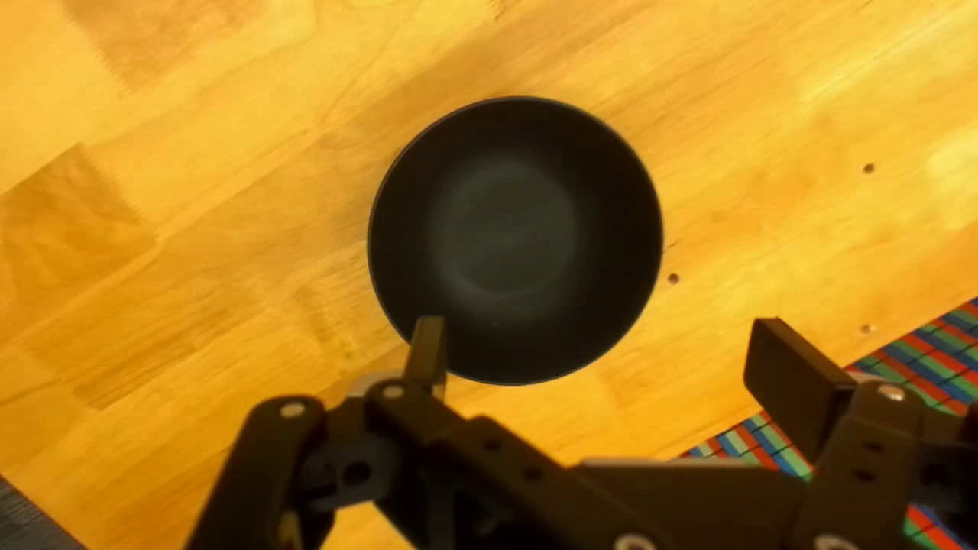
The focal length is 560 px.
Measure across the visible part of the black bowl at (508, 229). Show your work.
True size: about 17.5 cm
Opposite edges: (399, 156), (633, 324)
Size in pixels = sqrt((633 - 399)^2 + (324 - 156)^2) = 288 px
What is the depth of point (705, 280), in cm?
43.1
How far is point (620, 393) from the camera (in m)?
0.459
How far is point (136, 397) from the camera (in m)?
0.425
